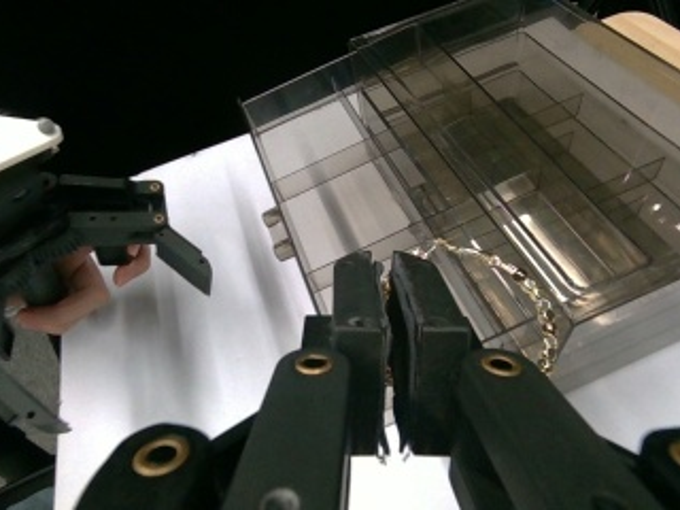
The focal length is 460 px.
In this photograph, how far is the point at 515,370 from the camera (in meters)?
0.07

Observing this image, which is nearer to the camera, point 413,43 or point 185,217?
point 413,43

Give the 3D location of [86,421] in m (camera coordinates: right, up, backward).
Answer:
(-0.169, -0.111, -0.303)

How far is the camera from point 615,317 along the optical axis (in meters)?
0.18

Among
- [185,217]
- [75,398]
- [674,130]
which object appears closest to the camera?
[674,130]

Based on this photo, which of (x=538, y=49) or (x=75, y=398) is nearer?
(x=75, y=398)

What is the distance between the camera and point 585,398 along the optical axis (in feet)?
0.83

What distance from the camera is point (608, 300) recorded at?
0.17 metres

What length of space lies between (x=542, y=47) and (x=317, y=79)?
168 mm

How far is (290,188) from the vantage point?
282mm

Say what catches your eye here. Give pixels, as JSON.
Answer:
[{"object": "bracelet", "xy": [523, 287]}]

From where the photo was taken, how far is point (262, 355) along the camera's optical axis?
0.31 metres

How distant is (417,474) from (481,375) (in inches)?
7.96

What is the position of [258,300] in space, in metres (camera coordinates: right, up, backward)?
(-0.059, -0.033, -0.333)

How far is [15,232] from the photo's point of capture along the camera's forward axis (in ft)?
0.75

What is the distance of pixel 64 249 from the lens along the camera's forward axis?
24.3 centimetres

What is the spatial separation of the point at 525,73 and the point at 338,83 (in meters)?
0.15

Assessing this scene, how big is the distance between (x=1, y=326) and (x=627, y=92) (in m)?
0.37
